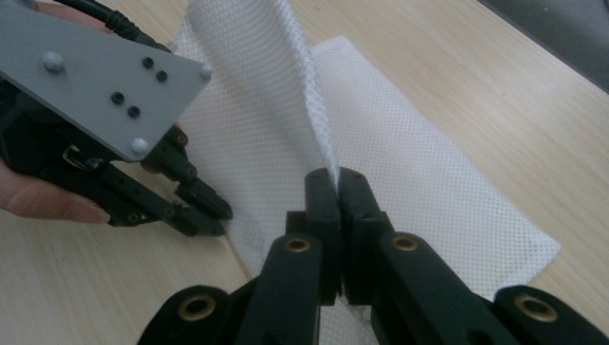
- Which is further off, point (223, 19) or point (457, 15)?
- point (457, 15)
- Point (374, 115) or point (227, 170), which one's closer?
- point (227, 170)
- What's the z-distance of point (210, 49) from the camera (meters)?
- 0.174 metres
- What is the true 3D distance from point (223, 19) to point (374, 115) (meters)?
- 0.172 metres
- Can you tell how far point (96, 59) is from the camera (meters)?
- 0.115 metres
- What distance is there between point (210, 49) and point (96, 59) (meters)?
- 0.069 metres
- Where along the depth axis is point (171, 278), counting from the camera (meters)?
- 0.218 metres
